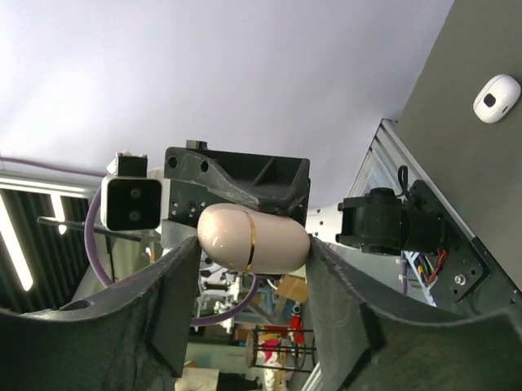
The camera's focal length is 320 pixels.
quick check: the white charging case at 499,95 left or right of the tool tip right
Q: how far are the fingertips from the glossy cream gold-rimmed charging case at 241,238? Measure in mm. 32
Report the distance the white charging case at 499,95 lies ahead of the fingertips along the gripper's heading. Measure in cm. 25.1
